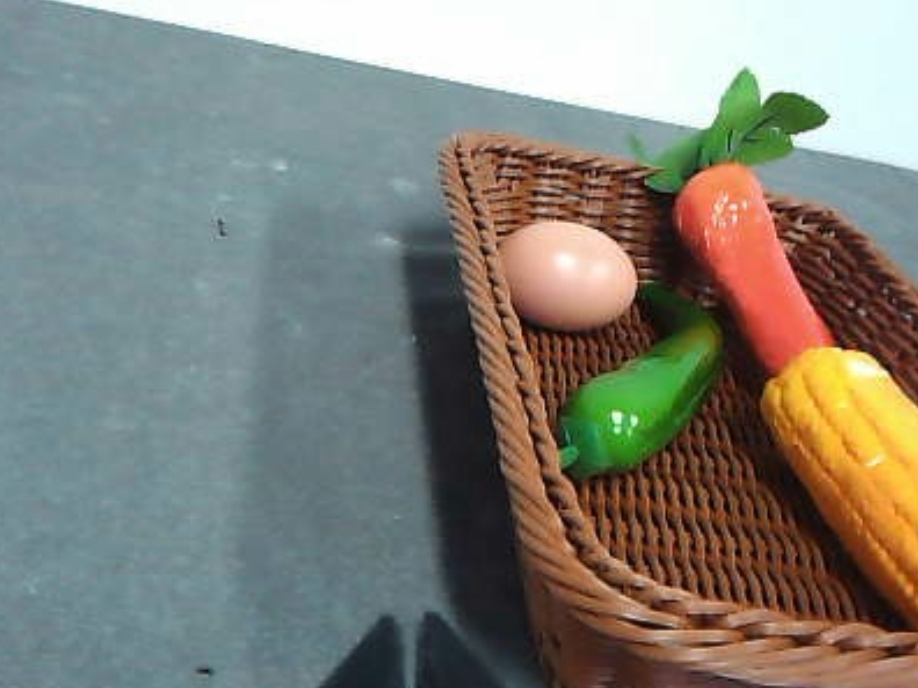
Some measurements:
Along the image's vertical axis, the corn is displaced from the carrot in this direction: down.
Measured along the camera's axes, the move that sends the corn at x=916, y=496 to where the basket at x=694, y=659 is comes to 9.1 centimeters left, 2.5 centimeters down and 9.4 centimeters back.
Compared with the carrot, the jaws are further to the left in the image.
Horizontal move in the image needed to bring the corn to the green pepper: left.
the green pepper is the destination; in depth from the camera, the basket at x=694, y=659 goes farther
